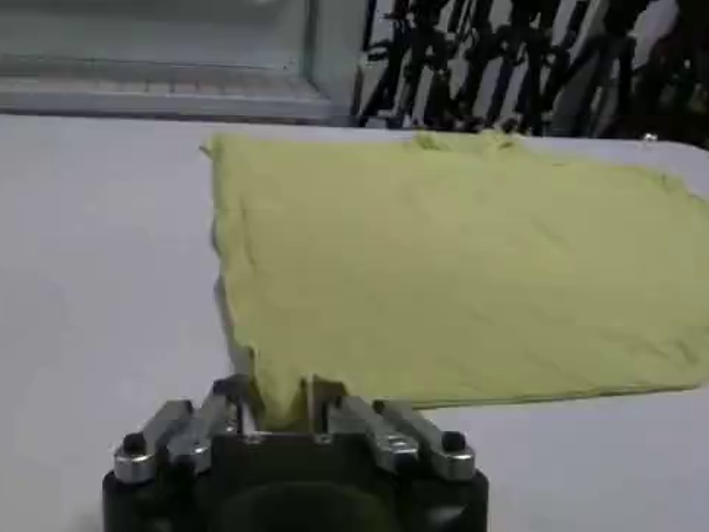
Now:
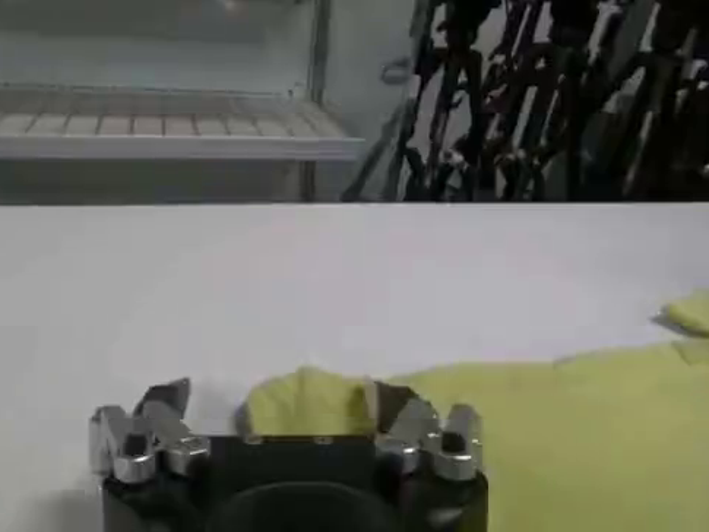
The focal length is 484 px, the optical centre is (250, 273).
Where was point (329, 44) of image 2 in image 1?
[319, 26]
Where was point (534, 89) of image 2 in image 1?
[496, 66]
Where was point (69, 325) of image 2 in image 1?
[80, 159]
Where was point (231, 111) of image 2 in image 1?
[231, 81]
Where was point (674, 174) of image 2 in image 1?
hidden
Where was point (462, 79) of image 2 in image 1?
[429, 55]
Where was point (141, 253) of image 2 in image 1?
[127, 137]
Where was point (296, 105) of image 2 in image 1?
[285, 77]
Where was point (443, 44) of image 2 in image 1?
[413, 25]
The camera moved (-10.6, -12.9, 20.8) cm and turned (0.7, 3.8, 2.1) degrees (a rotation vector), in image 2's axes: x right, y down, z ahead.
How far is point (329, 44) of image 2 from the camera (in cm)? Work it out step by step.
In image 1: (319, 26)
Lens distortion: small
Without the rotation = (319, 26) rotated by (-0.7, -3.8, -2.1) degrees = (277, 33)
Parallax in x = 277 − 329 = -52 px
Pixels from centre = 277 − 250 = 27 px
Depth = (focal length × move right − pixels from centre × move ahead) ÷ parallax = (484 × (-10.6) − 27 × 20.8) ÷ (-52) = (-5130.4 − 561.6) ÷ (-52) = -5692 ÷ (-52) = 109.5 cm
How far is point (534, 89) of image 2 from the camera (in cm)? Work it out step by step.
In image 1: (496, 66)
Lens distortion: small
Without the rotation = (496, 66) rotated by (-0.7, -3.8, -2.1) degrees = (448, 71)
Parallax in x = 448 − 534 = -86 px
Pixels from centre = 448 − 250 = 198 px
Depth = (focal length × move right − pixels from centre × move ahead) ÷ parallax = (484 × (-10.6) − 198 × 20.8) ÷ (-86) = (-5130.4 − 4118.4) ÷ (-86) = -9248.8 ÷ (-86) = 107.5 cm
